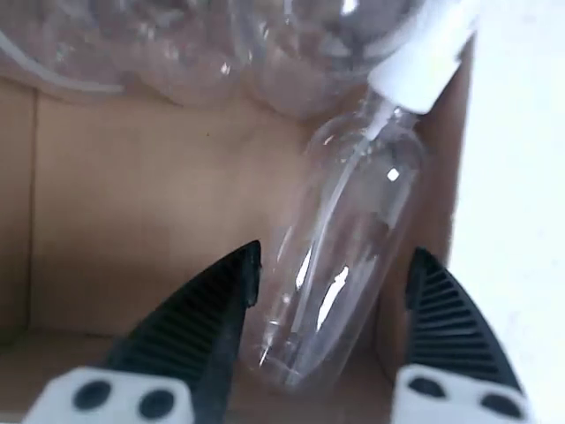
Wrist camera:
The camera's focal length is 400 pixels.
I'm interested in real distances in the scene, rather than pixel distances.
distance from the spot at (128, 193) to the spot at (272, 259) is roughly 7.0 centimetres
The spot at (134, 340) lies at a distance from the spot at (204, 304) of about 2.0 centimetres.
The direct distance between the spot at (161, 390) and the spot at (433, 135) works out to 15.8 centimetres.
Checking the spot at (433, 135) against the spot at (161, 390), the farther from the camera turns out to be the spot at (433, 135).
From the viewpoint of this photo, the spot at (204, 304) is 10.5 centimetres away.
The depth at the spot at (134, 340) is 9.0 centimetres.
